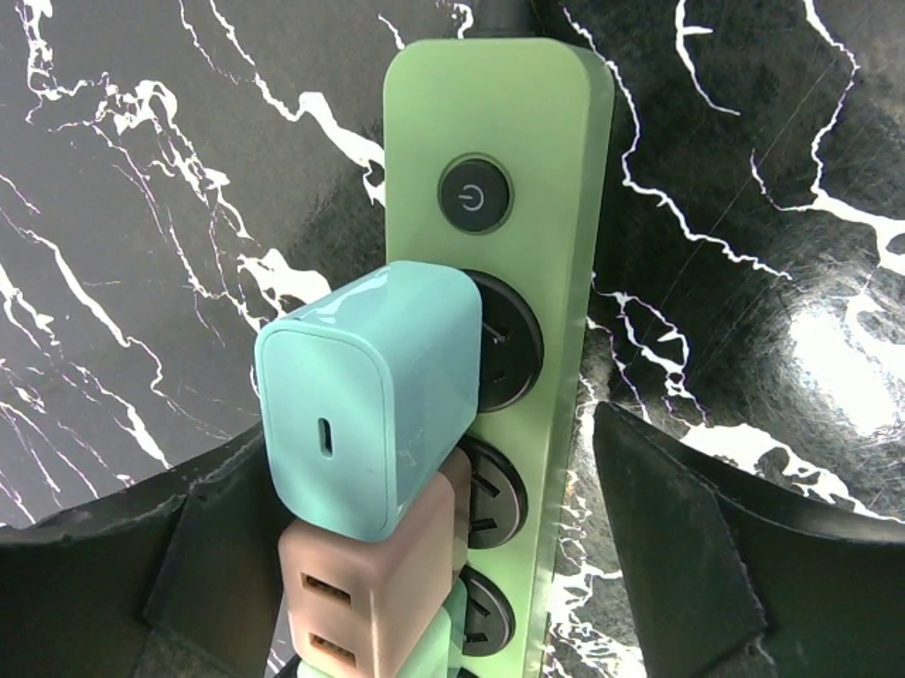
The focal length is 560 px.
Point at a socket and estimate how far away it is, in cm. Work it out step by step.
Position in the image: (498, 488)
Edges: (471, 492), (524, 487)
Size in pixels = sqrt((524 - 471)^2 + (492 - 487)^2) = 53 px
Physical size: about 1.4 cm
Depth = focal length * physical size / size in pixels = 560 * 1.4 / 53 = 14.8 cm
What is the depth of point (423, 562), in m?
0.122
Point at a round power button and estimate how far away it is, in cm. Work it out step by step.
Position in the image: (475, 197)
Edges: (459, 164), (490, 226)
Size in pixels = sqrt((490 - 459)^2 + (226 - 164)^2) = 69 px
Physical size: about 1.5 cm
Depth = focal length * physical size / size in pixels = 560 * 1.5 / 69 = 12.2 cm
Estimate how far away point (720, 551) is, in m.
0.063
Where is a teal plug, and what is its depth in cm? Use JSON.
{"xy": [369, 370], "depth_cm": 8.9}
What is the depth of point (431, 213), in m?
0.126
